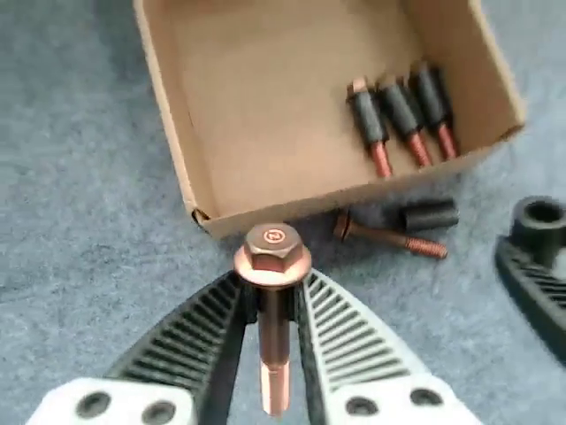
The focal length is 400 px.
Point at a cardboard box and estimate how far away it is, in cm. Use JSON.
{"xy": [265, 107], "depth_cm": 27.6}
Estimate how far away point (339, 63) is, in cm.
28.1
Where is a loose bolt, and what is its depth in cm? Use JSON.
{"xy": [388, 237], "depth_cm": 24.6}
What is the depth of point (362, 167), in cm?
26.2
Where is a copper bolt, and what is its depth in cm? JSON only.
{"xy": [272, 333], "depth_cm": 12.3}
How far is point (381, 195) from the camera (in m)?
0.254
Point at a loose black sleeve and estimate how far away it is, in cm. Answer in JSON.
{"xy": [426, 215], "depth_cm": 24.3}
